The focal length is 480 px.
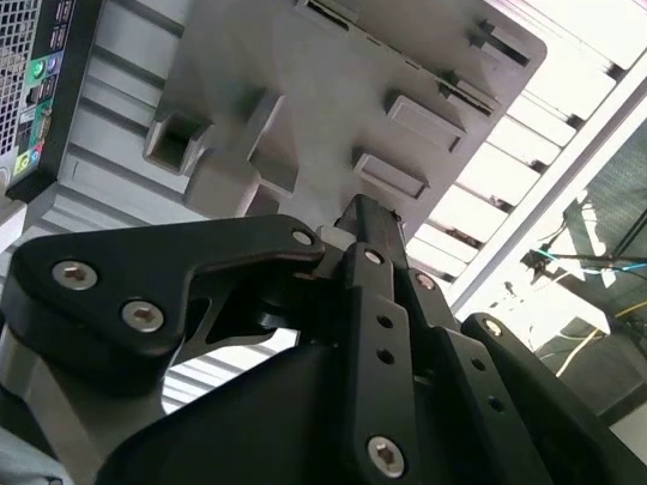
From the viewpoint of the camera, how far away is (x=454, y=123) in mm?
331

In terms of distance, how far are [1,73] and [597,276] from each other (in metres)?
1.454

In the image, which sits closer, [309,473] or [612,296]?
[309,473]

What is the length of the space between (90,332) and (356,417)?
0.040m

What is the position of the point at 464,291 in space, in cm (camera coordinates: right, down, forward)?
(12.7, 4.4, 42.3)

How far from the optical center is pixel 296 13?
304 mm

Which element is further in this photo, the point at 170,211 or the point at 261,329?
the point at 170,211

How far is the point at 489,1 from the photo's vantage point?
0.978ft

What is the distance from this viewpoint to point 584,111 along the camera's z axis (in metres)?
0.334

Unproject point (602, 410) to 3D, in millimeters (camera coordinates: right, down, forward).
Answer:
(996, 600, 1649)

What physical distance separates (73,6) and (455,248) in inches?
12.73

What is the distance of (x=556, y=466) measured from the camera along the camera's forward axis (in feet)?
0.313

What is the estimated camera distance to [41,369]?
0.072m

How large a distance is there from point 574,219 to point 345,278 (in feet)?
4.462

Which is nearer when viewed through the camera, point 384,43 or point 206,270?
point 206,270

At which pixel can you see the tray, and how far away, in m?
(314, 72), 0.322 m

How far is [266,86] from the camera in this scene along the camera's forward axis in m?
0.329

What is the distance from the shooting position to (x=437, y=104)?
328 mm
